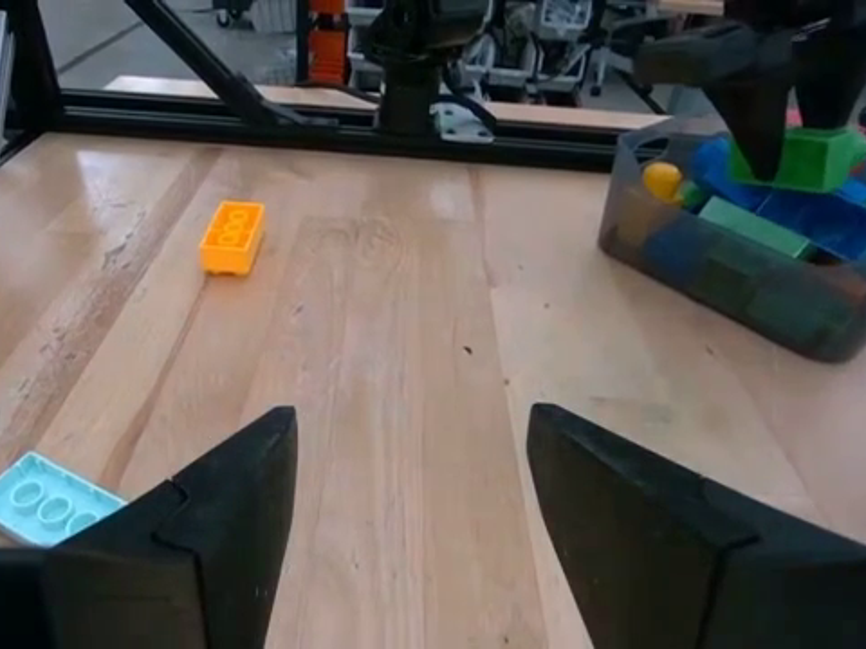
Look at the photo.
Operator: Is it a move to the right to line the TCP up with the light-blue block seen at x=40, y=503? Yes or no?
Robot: No.
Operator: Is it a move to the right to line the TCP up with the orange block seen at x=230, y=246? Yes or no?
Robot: No.
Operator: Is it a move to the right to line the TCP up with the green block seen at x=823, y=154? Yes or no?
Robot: Yes.
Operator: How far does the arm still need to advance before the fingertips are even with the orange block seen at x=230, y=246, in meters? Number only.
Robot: 0.290
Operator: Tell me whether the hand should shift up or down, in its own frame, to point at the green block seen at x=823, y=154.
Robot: up
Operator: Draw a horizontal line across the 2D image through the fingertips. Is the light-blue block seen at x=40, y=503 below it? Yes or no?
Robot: Yes.
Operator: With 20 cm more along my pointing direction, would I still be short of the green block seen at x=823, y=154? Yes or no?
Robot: Yes.
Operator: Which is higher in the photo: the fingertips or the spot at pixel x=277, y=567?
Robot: The fingertips.
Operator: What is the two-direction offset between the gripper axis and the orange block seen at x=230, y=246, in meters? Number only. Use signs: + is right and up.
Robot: [-0.094, -0.030]
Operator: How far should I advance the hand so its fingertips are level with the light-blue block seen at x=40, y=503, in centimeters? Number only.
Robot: 10.7
